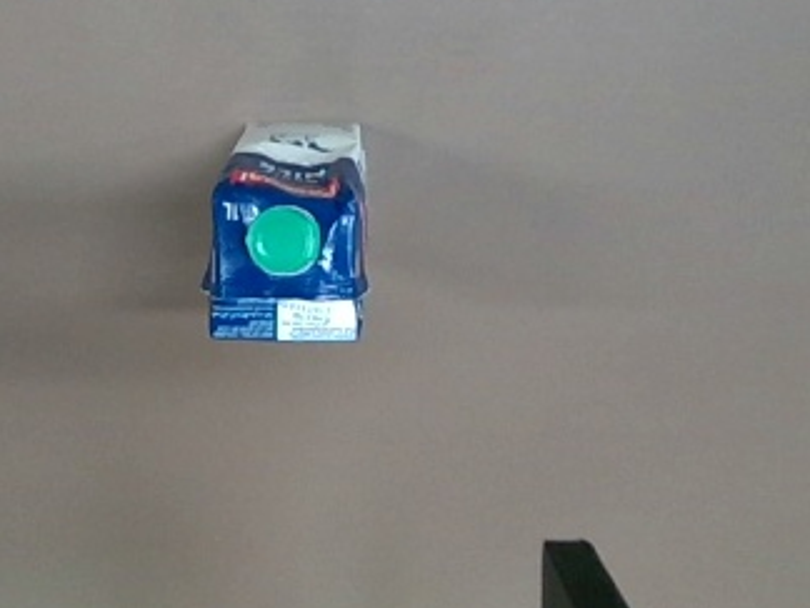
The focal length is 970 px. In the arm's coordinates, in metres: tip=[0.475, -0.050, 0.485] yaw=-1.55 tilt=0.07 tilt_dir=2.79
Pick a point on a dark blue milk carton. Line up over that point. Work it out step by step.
Dark blue milk carton: at (283, 278)
Where the gripper would land: (305, 235)
Offset right in the image ≈ -0.009 m
Offset up in the image ≈ -0.020 m
Image right, in the arm's axes = (cos(yaw), sin(yaw)) = (cos(-1.55), sin(-1.55)) = (0.021, -1.000)
Image up, in the arm's axes = (-sin(yaw), cos(yaw)) = (1.000, 0.021)
Move = offset right × image right + offset up × image up = -0.009 × (0.021, -1.000) + (-0.020) × (1.000, 0.021) = (-0.020, 0.009) m
Target = tip + move = (0.475, -0.050) + (-0.020, 0.009) = (0.455, -0.041) m
Distance to move = √((-0.020)² + 0.009²) = 0.022 m
Lined up to begin with (within 0.02 m)? 0.022 ≥ 0.02, so no
